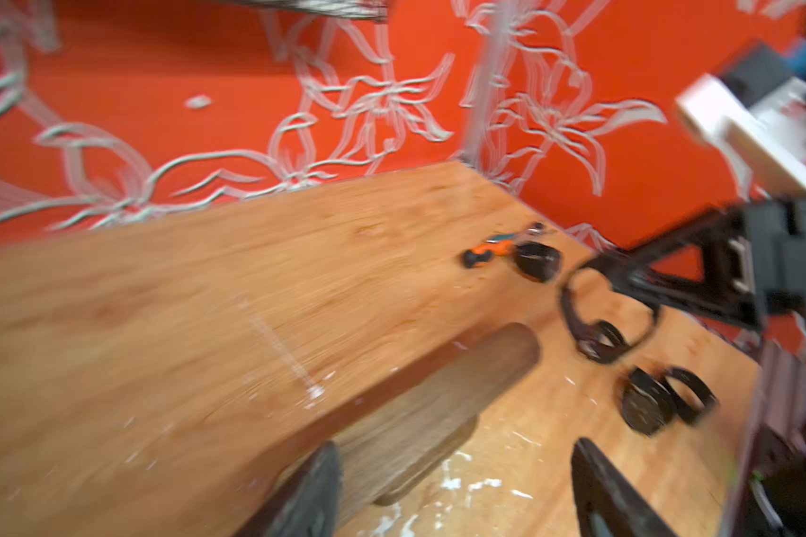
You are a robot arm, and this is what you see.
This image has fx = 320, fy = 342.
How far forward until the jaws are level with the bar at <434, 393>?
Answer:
About 5 in along the axis.
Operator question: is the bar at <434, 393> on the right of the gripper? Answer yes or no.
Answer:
No
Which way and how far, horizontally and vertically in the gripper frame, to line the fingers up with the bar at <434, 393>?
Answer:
It's 1 in left and 4 in down.
